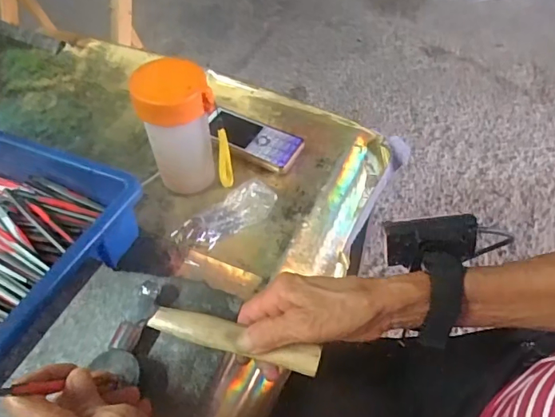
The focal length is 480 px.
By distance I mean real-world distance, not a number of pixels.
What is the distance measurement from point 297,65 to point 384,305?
1440mm

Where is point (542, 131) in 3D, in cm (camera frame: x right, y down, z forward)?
(78.8, -22.8, 142.5)

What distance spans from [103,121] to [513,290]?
0.502 metres

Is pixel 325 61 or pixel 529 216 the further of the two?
pixel 325 61

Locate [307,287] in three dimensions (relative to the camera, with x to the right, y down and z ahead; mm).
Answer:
(21, 55, 334)

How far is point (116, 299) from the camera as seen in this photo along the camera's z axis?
39.0 centimetres

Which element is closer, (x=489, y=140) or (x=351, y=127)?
(x=351, y=127)

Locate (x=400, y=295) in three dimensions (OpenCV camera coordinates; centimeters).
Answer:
(8.3, 5.8, 32.0)

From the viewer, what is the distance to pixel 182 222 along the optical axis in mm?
516

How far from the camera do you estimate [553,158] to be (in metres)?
1.344

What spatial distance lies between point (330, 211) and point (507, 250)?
77.4 centimetres

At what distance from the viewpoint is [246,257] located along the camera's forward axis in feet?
1.587

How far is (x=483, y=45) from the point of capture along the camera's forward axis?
1.736 metres

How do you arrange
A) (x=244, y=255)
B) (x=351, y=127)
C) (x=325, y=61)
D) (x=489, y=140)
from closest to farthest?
(x=244, y=255) < (x=351, y=127) < (x=489, y=140) < (x=325, y=61)

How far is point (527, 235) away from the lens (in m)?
1.170

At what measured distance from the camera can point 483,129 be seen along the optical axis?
56.41 inches

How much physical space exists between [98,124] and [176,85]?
20.9 cm

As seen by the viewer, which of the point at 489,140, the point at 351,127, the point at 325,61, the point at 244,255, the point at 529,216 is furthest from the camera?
the point at 325,61

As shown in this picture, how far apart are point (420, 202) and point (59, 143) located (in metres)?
0.936

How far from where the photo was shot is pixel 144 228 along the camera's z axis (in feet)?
1.682

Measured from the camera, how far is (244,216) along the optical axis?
0.507 m

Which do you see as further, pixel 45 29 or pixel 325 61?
pixel 325 61

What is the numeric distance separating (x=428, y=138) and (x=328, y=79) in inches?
16.05
